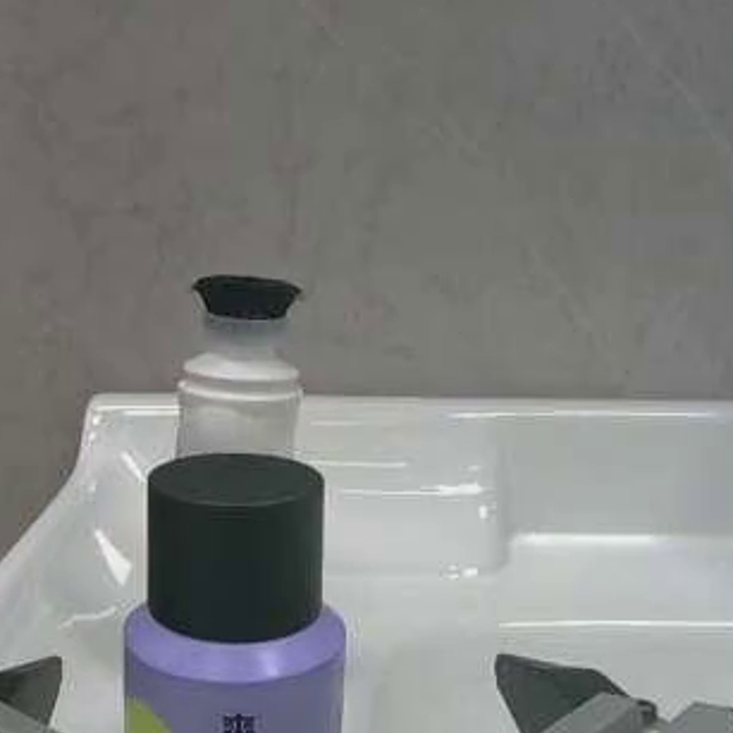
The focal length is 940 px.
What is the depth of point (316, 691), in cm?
17.4
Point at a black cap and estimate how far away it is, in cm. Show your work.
Position in the image: (237, 519)
Edges: (149, 547), (321, 547)
Size in pixels = 321 − 149 = 172 px
True size ≈ 3.2 cm
Depth = focal length × true size / size in pixels = 940 × 3.2 / 172 = 17.5 cm
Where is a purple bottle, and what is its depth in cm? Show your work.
Position in the image: (237, 648)
Edges: (146, 605), (323, 605)
Size in pixels = 323 − 146 = 177 px
True size ≈ 3.4 cm
Depth = focal length × true size / size in pixels = 940 × 3.4 / 177 = 18.1 cm
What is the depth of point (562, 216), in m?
0.476
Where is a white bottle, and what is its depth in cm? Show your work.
Position in the image: (237, 392)
Edges: (185, 365), (292, 365)
Size in pixels = 292 − 185 = 107 px
True size ≈ 3.3 cm
Depth = focal length × true size / size in pixels = 940 × 3.3 / 107 = 29.0 cm
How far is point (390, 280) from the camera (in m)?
0.490
